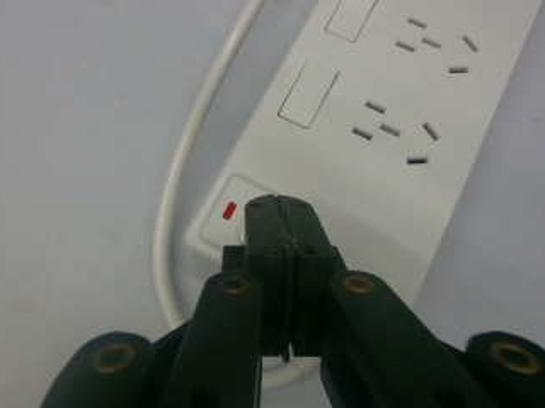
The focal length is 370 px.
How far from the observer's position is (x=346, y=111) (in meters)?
0.149

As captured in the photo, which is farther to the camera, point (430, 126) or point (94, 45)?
point (94, 45)

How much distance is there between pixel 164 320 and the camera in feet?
0.497

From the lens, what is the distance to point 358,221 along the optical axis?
13.9 centimetres

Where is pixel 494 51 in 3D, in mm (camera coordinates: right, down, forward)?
(90, -62, 157)

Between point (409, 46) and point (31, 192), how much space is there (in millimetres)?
177

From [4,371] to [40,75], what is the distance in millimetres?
138

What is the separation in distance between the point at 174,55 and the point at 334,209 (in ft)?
0.366

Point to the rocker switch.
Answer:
(229, 211)

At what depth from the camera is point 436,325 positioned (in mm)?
157

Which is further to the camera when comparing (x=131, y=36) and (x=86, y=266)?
(x=131, y=36)

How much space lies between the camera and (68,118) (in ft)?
0.557

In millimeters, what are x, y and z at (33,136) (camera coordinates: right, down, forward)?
(-115, -32, 167)

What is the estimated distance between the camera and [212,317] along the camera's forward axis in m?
0.064

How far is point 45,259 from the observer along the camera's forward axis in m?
0.155

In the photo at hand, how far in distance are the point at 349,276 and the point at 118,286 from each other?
114mm

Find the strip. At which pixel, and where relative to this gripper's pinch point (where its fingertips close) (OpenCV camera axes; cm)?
[392, 130], offset (4.7, -3.7, 3.5)

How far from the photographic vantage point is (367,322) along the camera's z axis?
65 millimetres
